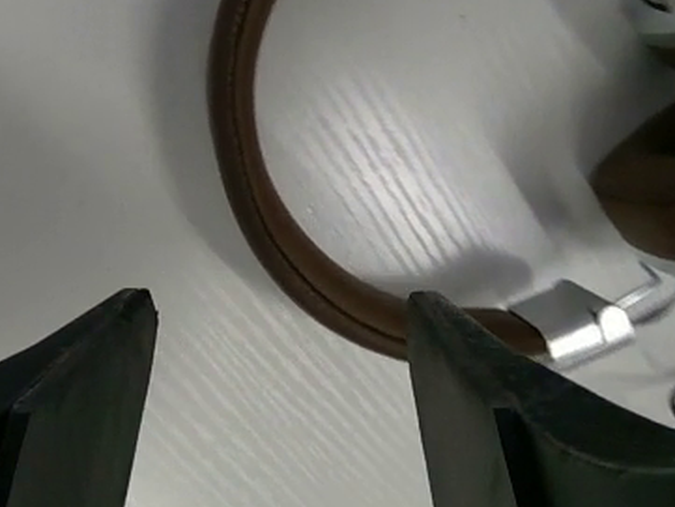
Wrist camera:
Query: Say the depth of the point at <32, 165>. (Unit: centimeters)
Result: 19.6
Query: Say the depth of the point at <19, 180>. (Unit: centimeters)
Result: 19.6
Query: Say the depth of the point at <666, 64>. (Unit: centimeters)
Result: 23.3
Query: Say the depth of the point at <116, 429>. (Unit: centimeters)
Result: 12.2
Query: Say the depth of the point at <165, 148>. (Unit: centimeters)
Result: 20.5
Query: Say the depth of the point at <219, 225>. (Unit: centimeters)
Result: 21.4
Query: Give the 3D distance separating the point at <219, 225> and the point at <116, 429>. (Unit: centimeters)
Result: 10.0
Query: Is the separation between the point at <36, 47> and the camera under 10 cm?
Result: nope
